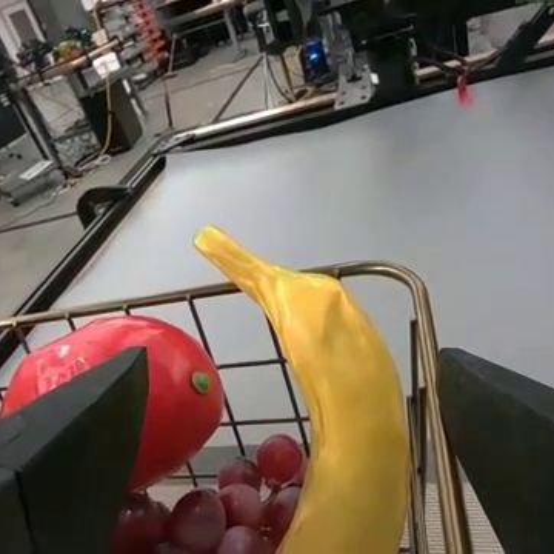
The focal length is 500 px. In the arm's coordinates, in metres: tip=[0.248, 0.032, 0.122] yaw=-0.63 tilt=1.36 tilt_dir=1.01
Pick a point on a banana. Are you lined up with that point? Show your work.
Banana: at (330, 383)
Spot straight below the gripper: below the picture
Gap right in the picture ≈ 0.003 m
Gap up in the picture ≈ 0.030 m
Picture right, in the arm's axes = (cos(yaw), sin(yaw)) = (cos(-0.63), sin(-0.63)) = (0.808, -0.589)
Picture up, in the arm's axes = (-sin(yaw), cos(yaw)) = (0.589, 0.808)
Move = gap right * picture right + gap up * picture up = 0.003 * (0.808, -0.589) + 0.030 * (0.589, 0.808) = (0.020, 0.022) m
New position = tip + move = (0.248, 0.032) + (0.020, 0.022) = (0.268, 0.054) m
Distance to move = sqrt(0.020^2 + 0.022^2) = 0.030 m
Lined up (within 0.02 m)? 0.030 >= 0.02, so no
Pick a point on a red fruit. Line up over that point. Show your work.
Red fruit: at (173, 388)
Spot straight below the gripper: below the picture
Gap right in the picture ≈ -0.044 m
Gap up in the picture ≈ 0.032 m
Picture right, in the arm's axes = (cos(yaw), sin(yaw)) = (cos(-0.63), sin(-0.63)) = (0.808, -0.589)
Picture up, in the arm's axes = (-sin(yaw), cos(yaw)) = (0.589, 0.808)
Move = gap right * picture right + gap up * picture up = -0.044 * (0.808, -0.589) + 0.032 * (0.589, 0.808) = (-0.017, 0.052) m
New position = tip + move = (0.248, 0.032) + (-0.017, 0.052) = (0.231, 0.084) m
Distance to move = sqrt((-0.017)^2 + 0.052^2) = 0.055 m
Lined up before the move (within 0.02 m)? 0.055 >= 0.02, so no
